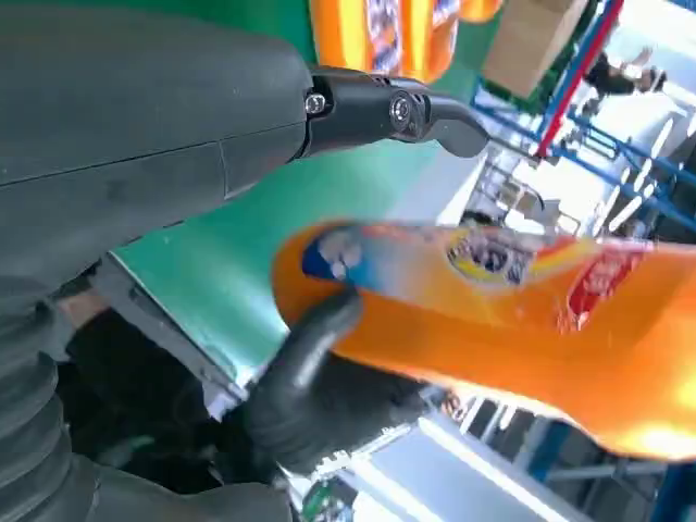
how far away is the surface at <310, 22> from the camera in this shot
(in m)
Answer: ~0.398 meters
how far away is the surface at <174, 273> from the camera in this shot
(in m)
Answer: ~0.430 meters
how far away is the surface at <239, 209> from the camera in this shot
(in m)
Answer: ~0.466 meters
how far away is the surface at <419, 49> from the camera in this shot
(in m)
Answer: ~0.469 meters
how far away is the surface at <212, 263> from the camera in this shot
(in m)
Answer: ~0.481 meters
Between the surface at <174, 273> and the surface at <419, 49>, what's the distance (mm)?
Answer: ~324 millimeters
